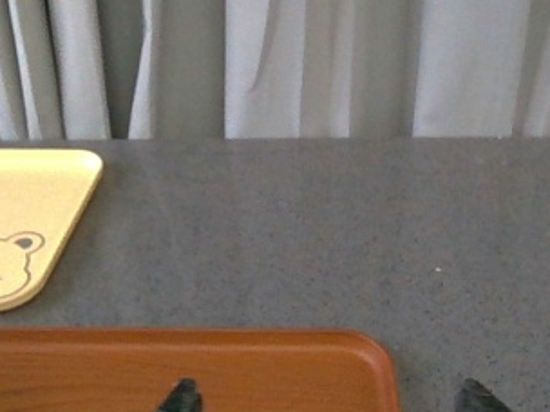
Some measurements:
which one is more distant the surface at (500, 196) or the surface at (156, 123)
=> the surface at (156, 123)
What's the depth to the surface at (498, 9)? No need to be exact. Spell it out.
=> sixty-one centimetres
Need depth of the surface at (17, 56) from the camera. No need to be exact. Spell it out.
=> sixty-eight centimetres
Give the depth of the surface at (503, 266) relative to the camera. No need to be exact. Spell it out.
=> fifty-three centimetres
What is the depth value of the surface at (8, 196)? No need to be exact. Spell it out.
=> sixty-two centimetres
how far away is the surface at (156, 123) from the surface at (199, 335)
No need to be exact. Spell it out.
=> thirty-one centimetres
what is distance of the surface at (199, 335) to the camera
No need to be exact. Spell it out.
=> forty-five centimetres
What's the distance between the surface at (498, 9) and the surface at (503, 266)? No need to be exact. Spell it out.
=> twenty-three centimetres
